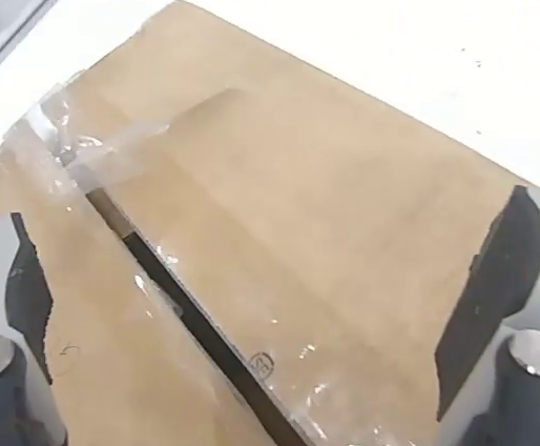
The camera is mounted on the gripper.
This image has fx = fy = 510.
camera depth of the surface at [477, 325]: 9.5 centimetres
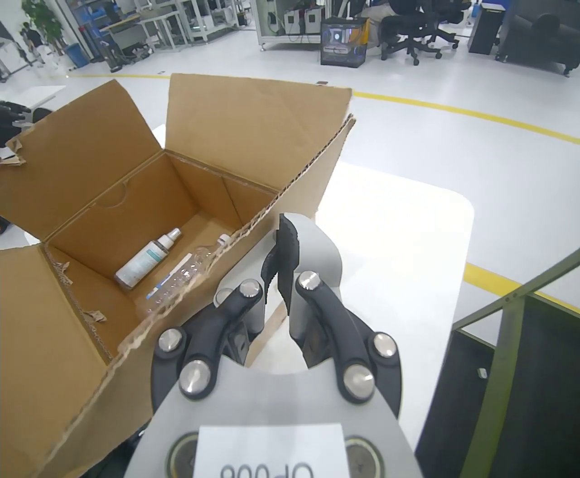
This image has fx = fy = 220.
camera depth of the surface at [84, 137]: 29.9 centimetres
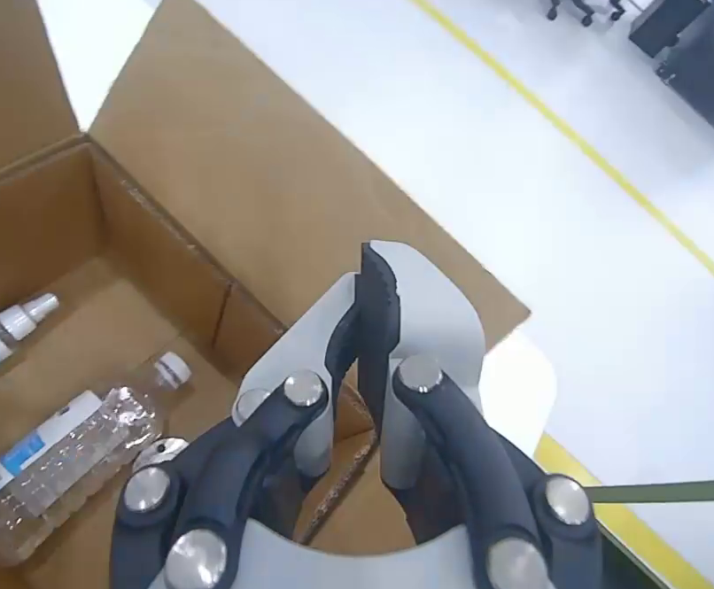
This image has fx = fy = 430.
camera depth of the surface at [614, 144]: 211.0 centimetres
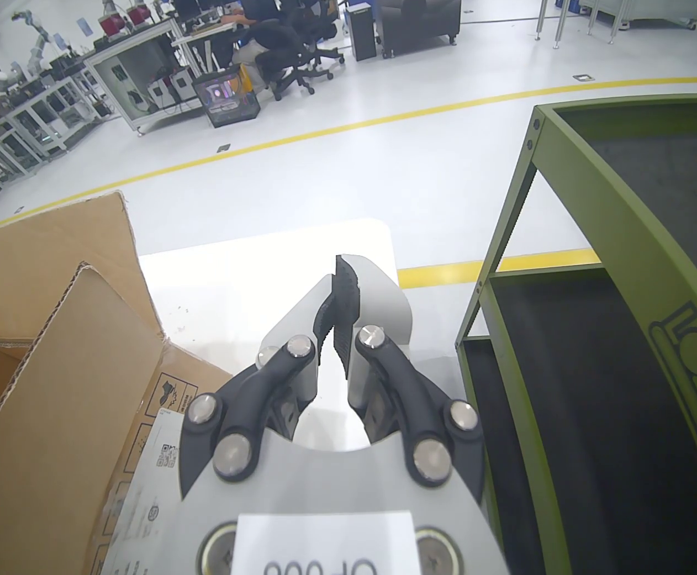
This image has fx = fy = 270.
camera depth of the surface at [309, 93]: 251.3 centimetres
